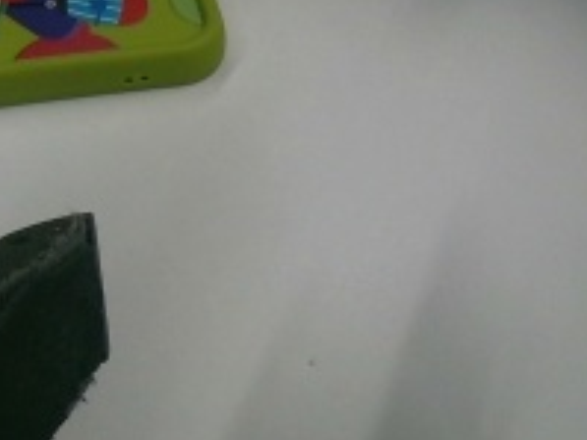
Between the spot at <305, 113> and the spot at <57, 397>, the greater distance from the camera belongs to the spot at <305, 113>.
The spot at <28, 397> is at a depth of 3 in.
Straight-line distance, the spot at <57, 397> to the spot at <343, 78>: 6 in.
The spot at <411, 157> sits 7 in from the camera.
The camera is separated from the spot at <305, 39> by 8 in.
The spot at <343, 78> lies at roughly 8 in from the camera.
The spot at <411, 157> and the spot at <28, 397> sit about 5 in from each other.
